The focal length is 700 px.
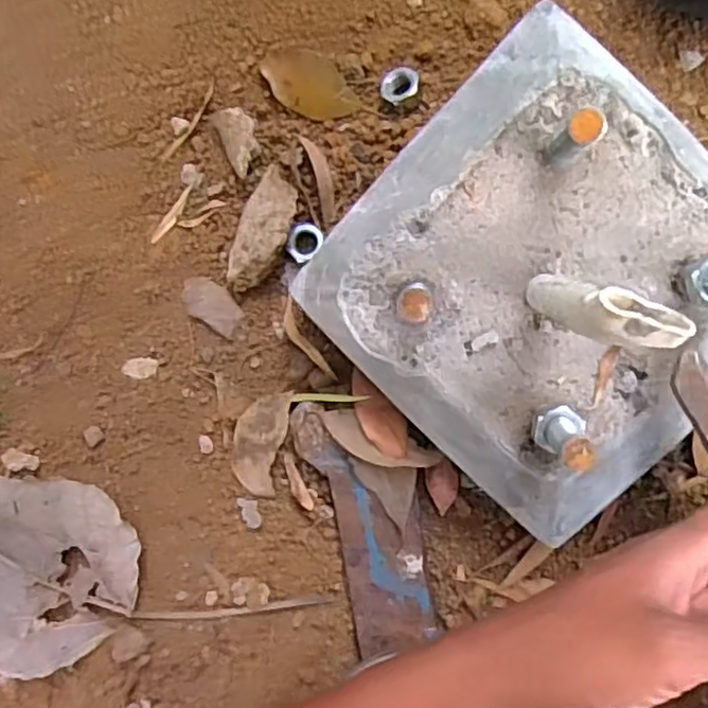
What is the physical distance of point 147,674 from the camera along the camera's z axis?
18.07 inches

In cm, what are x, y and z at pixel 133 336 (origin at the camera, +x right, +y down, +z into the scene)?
(-14.7, -1.2, 46.6)

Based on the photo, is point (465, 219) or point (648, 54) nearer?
point (465, 219)

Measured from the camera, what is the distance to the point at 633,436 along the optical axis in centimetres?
36.1

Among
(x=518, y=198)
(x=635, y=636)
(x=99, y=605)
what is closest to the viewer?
(x=635, y=636)

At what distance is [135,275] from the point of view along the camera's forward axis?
0.470 m

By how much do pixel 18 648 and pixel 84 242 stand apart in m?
0.266

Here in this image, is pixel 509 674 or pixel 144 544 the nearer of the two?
pixel 509 674

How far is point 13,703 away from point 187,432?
0.737 ft

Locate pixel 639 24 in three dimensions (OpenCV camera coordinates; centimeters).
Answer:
(16.8, -19.4, 41.2)

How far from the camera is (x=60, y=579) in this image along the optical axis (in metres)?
0.451

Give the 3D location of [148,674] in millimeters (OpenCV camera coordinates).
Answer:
(-135, 211, 459)

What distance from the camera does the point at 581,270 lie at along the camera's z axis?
35.5 cm

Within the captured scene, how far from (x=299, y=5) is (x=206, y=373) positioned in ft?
0.799

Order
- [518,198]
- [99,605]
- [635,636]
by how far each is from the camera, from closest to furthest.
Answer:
[635,636] < [518,198] < [99,605]

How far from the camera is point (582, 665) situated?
261 millimetres

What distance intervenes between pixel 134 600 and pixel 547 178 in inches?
14.11

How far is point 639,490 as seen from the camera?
41.9 centimetres

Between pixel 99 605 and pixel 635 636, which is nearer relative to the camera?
pixel 635 636

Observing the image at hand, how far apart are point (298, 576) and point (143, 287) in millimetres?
216

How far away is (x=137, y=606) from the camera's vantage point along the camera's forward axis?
45.6cm

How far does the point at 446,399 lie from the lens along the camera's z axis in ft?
1.191

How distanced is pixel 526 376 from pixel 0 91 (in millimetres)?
411
